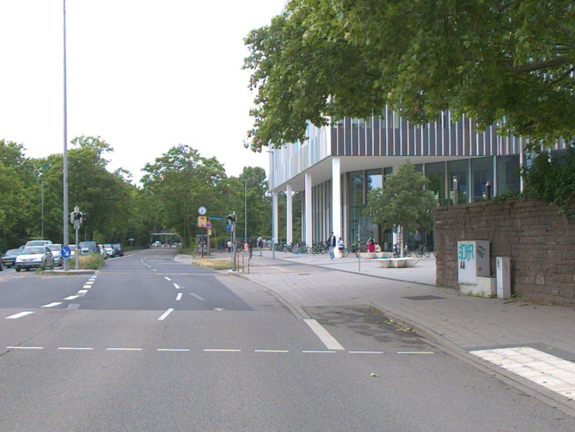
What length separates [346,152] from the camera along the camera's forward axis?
63110 millimetres

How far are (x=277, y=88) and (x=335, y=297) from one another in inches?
242

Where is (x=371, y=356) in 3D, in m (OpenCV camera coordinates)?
(1.17, 1.85, 10.44)

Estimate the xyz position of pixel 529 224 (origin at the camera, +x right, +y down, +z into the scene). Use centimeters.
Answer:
(563, 20, 1772)

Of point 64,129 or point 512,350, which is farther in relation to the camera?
point 64,129

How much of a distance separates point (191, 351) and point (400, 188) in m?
37.3

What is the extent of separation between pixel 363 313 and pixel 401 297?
3.42 meters

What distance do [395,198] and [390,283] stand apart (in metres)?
22.6

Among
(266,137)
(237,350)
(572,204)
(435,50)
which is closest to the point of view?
(237,350)

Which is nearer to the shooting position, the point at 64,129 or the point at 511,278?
the point at 511,278

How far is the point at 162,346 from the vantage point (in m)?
11.1

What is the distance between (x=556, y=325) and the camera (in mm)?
12819

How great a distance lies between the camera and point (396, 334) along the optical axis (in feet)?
43.2

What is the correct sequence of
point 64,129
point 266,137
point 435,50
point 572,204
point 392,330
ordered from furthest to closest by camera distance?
point 64,129 > point 266,137 > point 572,204 > point 392,330 > point 435,50

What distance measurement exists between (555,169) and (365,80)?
4.63 meters

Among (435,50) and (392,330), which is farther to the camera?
(392,330)

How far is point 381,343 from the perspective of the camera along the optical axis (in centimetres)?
1186

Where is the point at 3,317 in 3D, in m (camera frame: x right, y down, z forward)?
(-5.75, 1.96, 14.89)

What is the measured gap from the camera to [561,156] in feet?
52.9

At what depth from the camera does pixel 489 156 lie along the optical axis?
65324 mm

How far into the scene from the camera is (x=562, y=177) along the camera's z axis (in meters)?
15.8

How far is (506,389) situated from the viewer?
8.09m

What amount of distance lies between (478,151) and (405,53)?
52.6 meters
